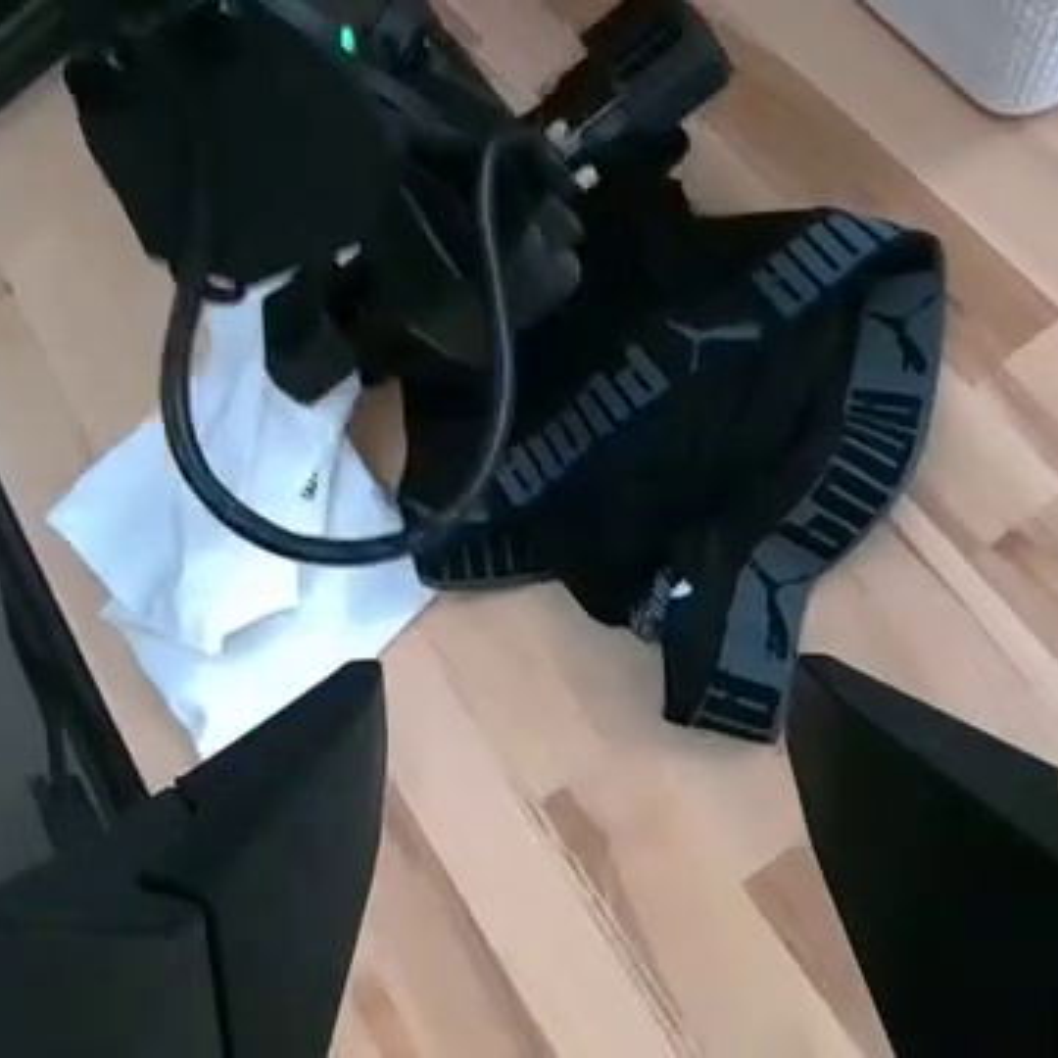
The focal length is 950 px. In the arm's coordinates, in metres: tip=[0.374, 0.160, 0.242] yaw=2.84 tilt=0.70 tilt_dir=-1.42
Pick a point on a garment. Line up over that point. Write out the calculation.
Garment: at (730, 412)
Where the gripper would land: (778, 749)
Gap right in the picture ≈ -0.007 m
Gap up in the picture ≈ 0.116 m
Picture right, in the arm's axes = (cos(yaw), sin(yaw)) = (cos(2.84), sin(2.84)) = (-0.955, 0.297)
Picture up, in the arm's axes = (-sin(yaw), cos(yaw)) = (-0.297, -0.955)
Move = gap right * picture right + gap up * picture up = -0.007 * (-0.955, 0.297) + 0.116 * (-0.297, -0.955) = (-0.028, -0.113) m
New position = tip + move = (0.374, 0.160) + (-0.028, -0.113) = (0.346, 0.047) m
Distance to move = sqrt((-0.028)^2 + (-0.113)^2) = 0.116 m
Already lined up (within 0.02 m)? 0.116 >= 0.02, so no
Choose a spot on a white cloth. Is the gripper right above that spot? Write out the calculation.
White cloth: at (213, 559)
Where the gripper would land: (778, 749)
Gap right in the picture ≈ -0.211 m
Gap up in the picture ≈ 0.075 m
Picture right, in the arm's axes = (cos(yaw), sin(yaw)) = (cos(2.84), sin(2.84)) = (-0.955, 0.297)
Picture up, in the arm's axes = (-sin(yaw), cos(yaw)) = (-0.297, -0.955)
Move = gap right * picture right + gap up * picture up = -0.211 * (-0.955, 0.297) + 0.075 * (-0.297, -0.955) = (0.179, -0.134) m
New position = tip + move = (0.374, 0.160) + (0.179, -0.134) = (0.553, 0.026) m
Distance to move = sqrt(0.179^2 + (-0.134)^2) = 0.224 m
Lined up (within 0.02 m)? 0.224 >= 0.02, so no
